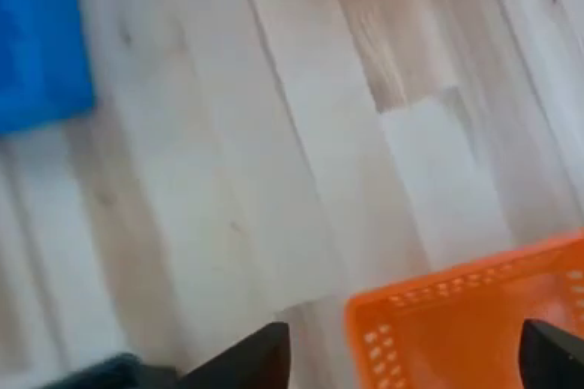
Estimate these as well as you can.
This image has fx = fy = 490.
Forward gap along the tool axis between gripper tips and the orange basket at x=434, y=326?
(A) 12.3 cm
(B) 7.9 cm
Answer: (A)
gripper has to go left to reach the orange basket at x=434, y=326?
(A) Yes
(B) No
Answer: (B)
